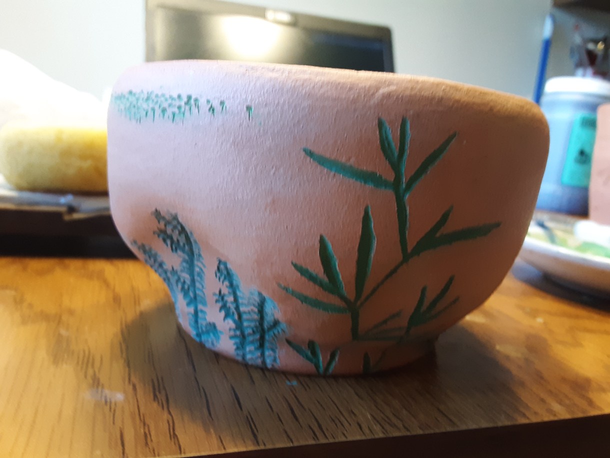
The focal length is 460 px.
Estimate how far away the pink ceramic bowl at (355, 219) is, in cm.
13.6
